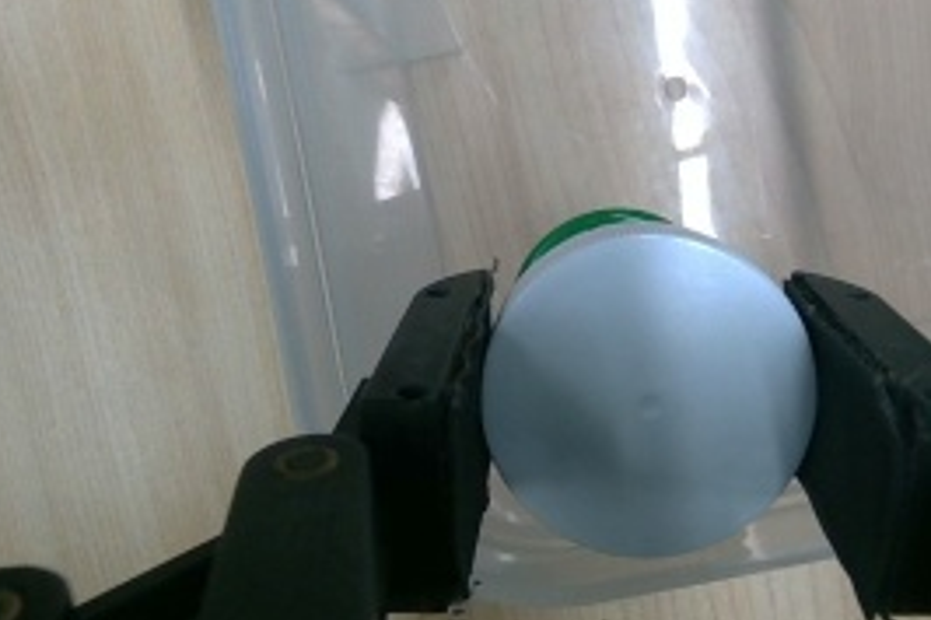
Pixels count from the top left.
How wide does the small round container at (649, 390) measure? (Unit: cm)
about 3.8 centimeters
